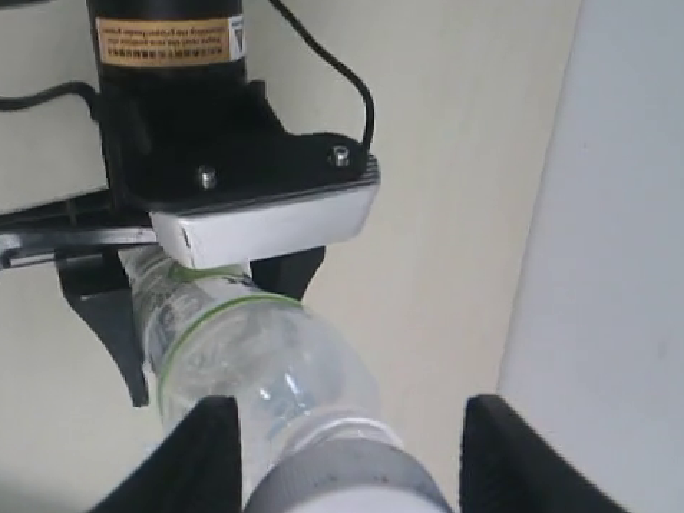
more distant: pixel (539, 496) or pixel (316, 305): pixel (316, 305)
pixel (291, 247) camera depth (millimetres): 227
pixel (633, 298) camera distance (millimetres): 450
